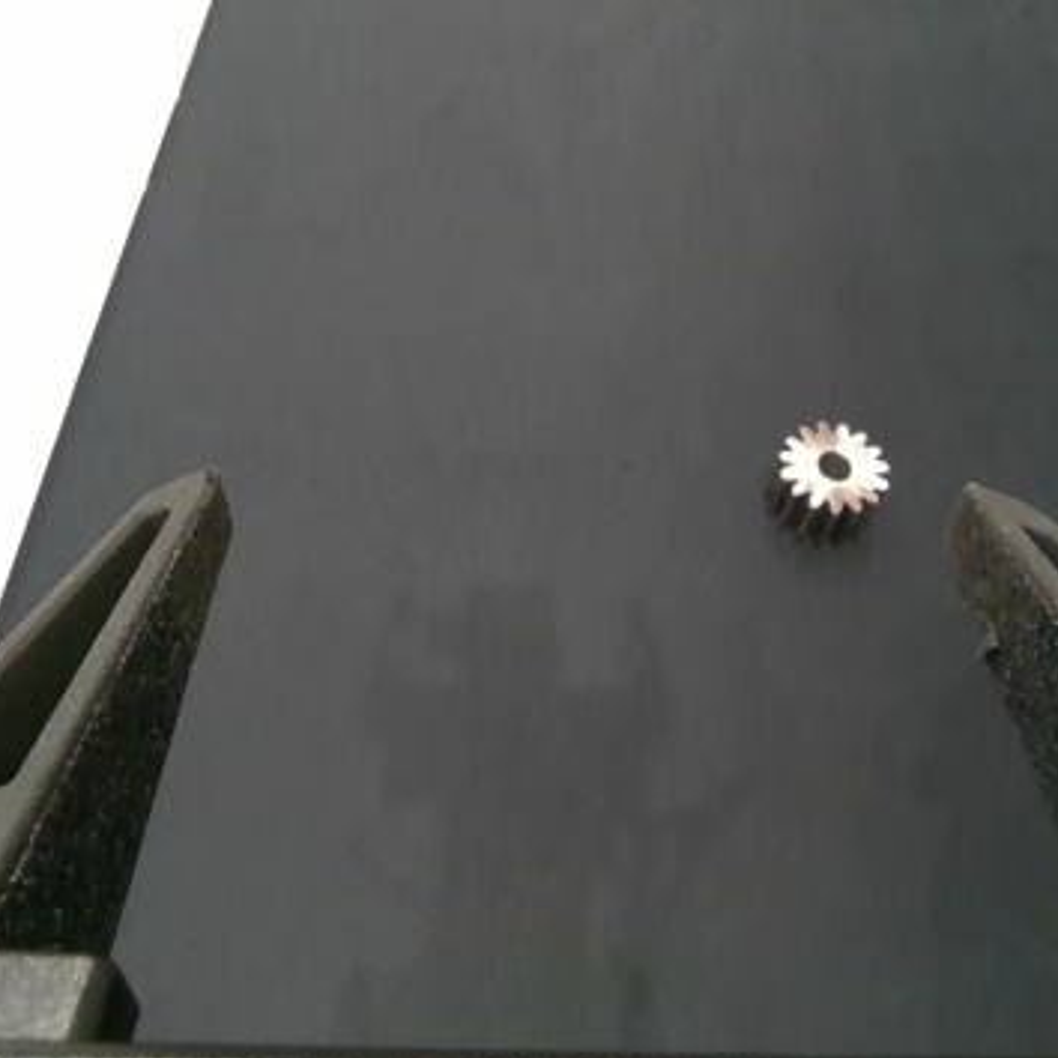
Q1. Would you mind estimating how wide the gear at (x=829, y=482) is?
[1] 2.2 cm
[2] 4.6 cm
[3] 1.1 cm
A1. [2]

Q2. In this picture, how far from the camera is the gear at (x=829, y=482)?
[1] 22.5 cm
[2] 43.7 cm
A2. [2]

